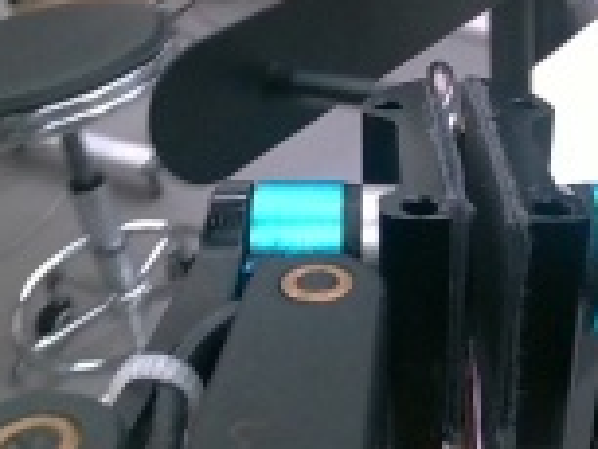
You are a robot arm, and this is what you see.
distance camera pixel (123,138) 1901 mm
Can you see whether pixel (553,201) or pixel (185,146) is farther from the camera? Pixel (185,146)
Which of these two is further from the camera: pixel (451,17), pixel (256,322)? Pixel (451,17)
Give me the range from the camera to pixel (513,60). 226 mm
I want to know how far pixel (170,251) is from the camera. 1410 mm
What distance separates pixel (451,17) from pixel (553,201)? 107 mm
